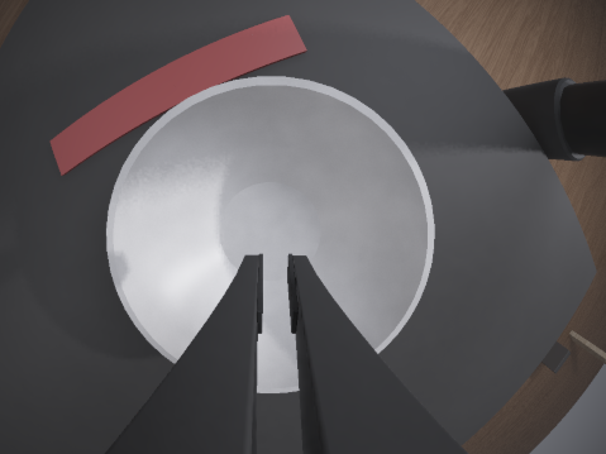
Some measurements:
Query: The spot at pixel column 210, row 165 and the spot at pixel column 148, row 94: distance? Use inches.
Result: approx. 2.9 inches
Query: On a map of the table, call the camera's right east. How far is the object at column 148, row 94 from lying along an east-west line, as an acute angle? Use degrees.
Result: approx. 22 degrees
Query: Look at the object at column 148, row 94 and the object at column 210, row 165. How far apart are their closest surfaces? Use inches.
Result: approx. 1.8 inches
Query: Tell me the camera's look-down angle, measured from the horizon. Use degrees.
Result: approx. 75 degrees
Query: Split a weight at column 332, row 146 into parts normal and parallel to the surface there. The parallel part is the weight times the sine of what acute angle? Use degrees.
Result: approx. 47 degrees
